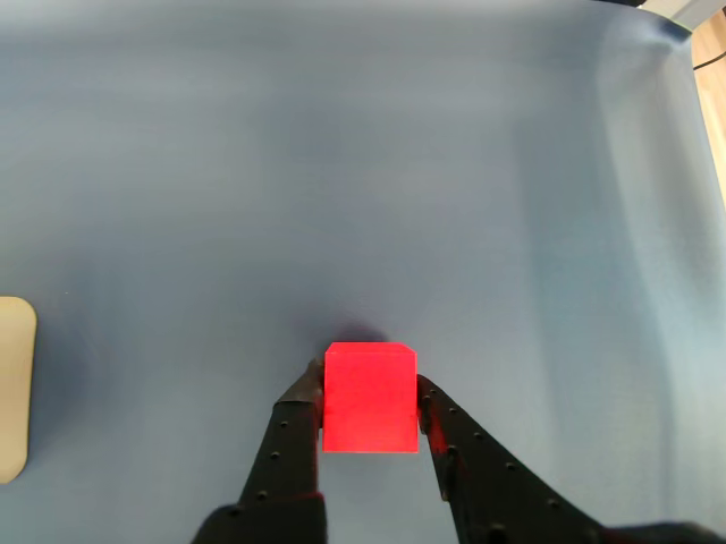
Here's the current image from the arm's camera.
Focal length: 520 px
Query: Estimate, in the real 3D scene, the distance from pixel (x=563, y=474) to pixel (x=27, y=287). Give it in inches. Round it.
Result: About 9 in
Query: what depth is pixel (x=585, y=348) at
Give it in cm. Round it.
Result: About 20 cm
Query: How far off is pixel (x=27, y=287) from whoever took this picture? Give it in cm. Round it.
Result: About 17 cm
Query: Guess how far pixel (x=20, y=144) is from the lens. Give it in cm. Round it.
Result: About 19 cm
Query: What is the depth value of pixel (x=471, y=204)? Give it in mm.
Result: About 210 mm
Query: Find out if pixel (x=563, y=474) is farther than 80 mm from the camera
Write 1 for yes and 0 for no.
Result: 1
